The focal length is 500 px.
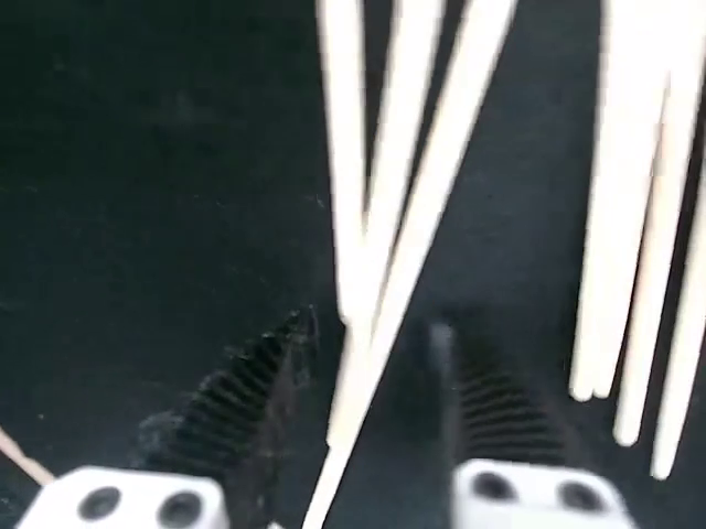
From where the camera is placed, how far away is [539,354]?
0.441 ft

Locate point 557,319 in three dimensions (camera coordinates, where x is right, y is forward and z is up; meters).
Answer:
(0.054, 0.130, -0.016)

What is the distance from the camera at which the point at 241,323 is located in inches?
5.10

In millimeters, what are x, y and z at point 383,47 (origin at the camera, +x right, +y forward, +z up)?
(7, 101, 42)

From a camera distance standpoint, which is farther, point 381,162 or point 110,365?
point 110,365

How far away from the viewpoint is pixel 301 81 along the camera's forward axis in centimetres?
10.4

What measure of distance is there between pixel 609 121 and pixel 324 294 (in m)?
0.075

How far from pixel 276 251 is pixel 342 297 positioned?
2.0 cm

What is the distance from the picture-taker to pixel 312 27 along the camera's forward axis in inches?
3.92

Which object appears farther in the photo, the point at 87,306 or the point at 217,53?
the point at 87,306

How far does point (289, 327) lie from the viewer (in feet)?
0.396

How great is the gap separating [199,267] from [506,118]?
0.258 ft

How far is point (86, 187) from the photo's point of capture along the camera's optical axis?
11.4cm

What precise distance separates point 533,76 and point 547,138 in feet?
0.045

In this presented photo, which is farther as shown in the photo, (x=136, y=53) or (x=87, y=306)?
(x=87, y=306)

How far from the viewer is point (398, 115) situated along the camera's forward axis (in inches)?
4.20

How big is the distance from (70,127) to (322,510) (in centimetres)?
13.1

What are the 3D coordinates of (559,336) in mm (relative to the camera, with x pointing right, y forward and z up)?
(56, 132, -21)

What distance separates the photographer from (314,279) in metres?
0.124

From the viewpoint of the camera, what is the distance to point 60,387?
0.455ft

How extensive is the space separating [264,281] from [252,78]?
4.8 centimetres
